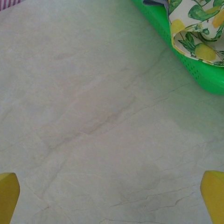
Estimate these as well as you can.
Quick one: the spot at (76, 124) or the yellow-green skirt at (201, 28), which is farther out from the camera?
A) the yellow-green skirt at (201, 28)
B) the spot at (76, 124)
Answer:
B)
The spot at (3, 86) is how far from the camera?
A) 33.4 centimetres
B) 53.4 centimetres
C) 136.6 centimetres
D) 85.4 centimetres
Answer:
A)
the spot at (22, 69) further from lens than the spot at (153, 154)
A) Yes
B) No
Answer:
A)
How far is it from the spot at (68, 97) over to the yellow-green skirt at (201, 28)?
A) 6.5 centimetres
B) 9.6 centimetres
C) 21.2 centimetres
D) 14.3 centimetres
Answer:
C)
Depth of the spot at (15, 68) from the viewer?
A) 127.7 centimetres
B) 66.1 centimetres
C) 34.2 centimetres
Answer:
C)
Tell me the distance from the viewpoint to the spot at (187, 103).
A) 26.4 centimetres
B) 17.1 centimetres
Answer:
A)
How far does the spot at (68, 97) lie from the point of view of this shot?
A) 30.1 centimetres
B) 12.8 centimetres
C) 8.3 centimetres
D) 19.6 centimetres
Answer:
A)
